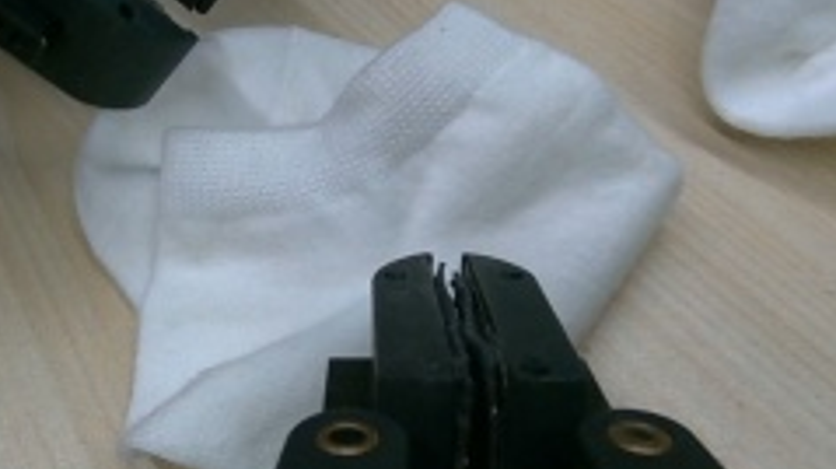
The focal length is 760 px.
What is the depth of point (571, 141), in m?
0.118
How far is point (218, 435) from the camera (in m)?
0.101
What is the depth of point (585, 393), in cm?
7.0
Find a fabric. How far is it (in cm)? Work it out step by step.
Pixel: (323, 155)
Endpoints: (138, 306), (604, 88)
Size in pixels = sqrt((604 - 138)**2 + (306 - 88)**2) = 514 px
Physical size ~ 8.9 cm
Depth = focal length * physical size / size in pixels = 760 * 8.9 / 514 = 13.2 cm
